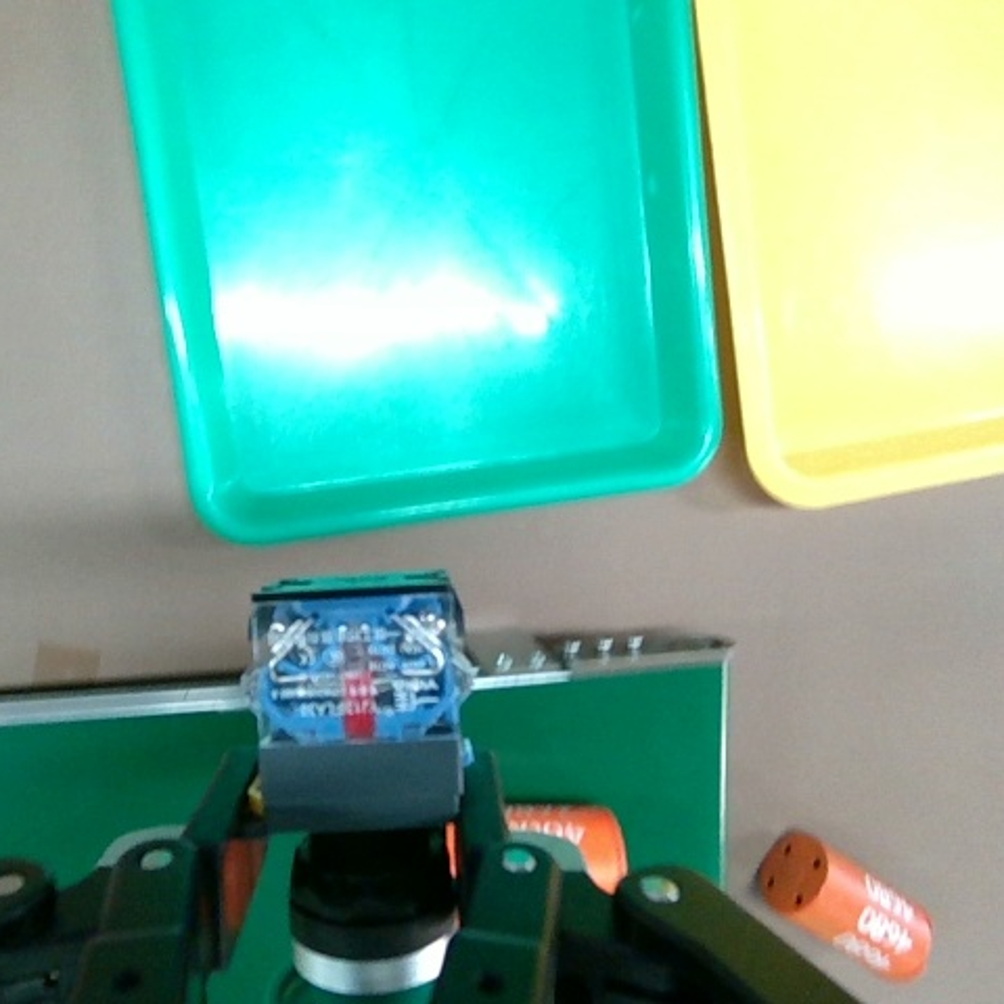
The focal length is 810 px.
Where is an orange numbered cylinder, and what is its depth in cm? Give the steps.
Location: (827, 894)
Opposite edges: (768, 855), (928, 959)
Size in pixels = sqrt((928 - 768)**2 + (959 - 855)**2) = 191 px
Physical size ~ 10.0 cm
Distance from the camera = focal length * physical size / size in pixels = 810 * 10.0 / 191 = 42.4 cm
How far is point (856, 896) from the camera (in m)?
0.427
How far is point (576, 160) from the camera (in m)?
0.387
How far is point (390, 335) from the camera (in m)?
0.386
